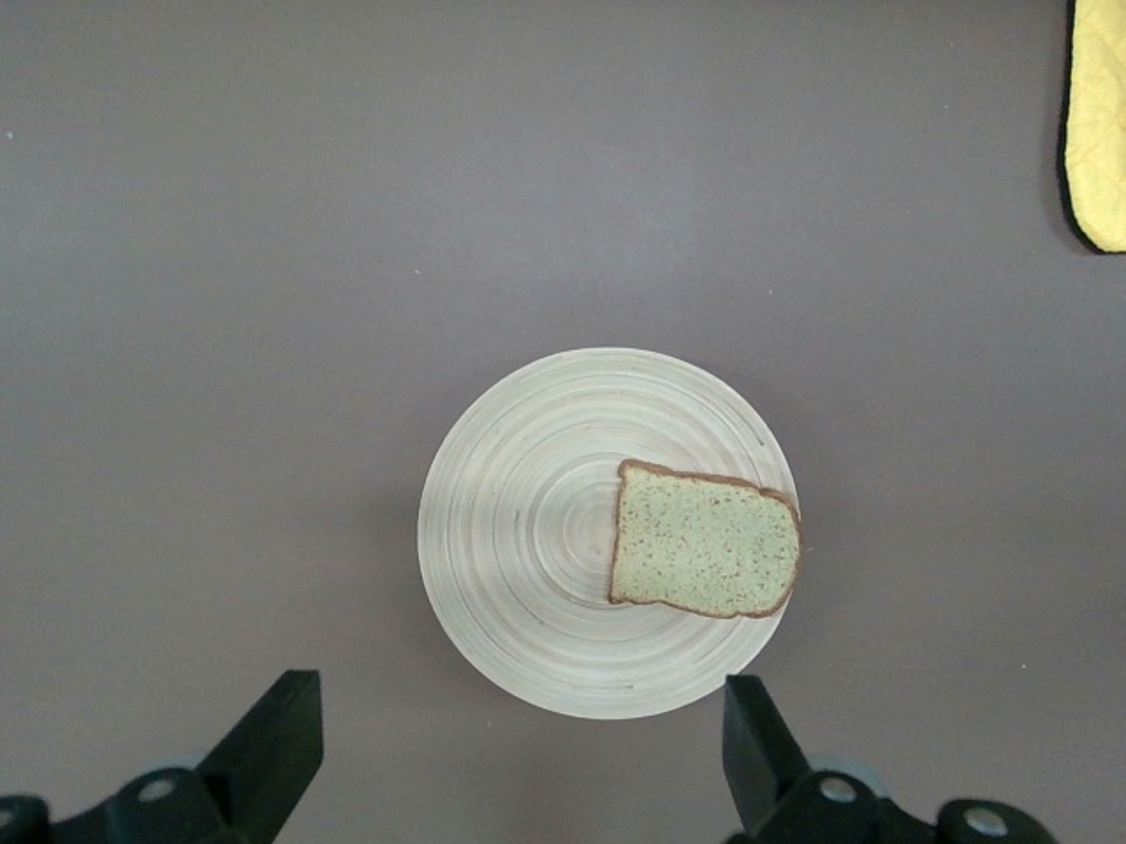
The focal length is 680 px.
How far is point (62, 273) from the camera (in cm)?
54.8
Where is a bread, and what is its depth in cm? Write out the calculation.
Position in the image: (709, 544)
Edges: (618, 530), (800, 555)
Span in the image = √((800 - 618)² + (555 - 530)²) = 184 px
Physical span ≈ 13.6 cm
Depth = focal length × physical span / span in the image = 680 × 13.6 / 184 = 50.3 cm
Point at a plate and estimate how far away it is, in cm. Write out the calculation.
Position in the image: (521, 482)
Edges: (583, 717), (626, 348)
Span in the image = √((626 - 583)² + (717 - 348)²) = 371 px
Physical span ≈ 29.8 cm
Depth = focal length × physical span / span in the image = 680 × 29.8 / 371 = 54.6 cm
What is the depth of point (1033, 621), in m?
0.56
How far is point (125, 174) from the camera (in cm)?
53.7
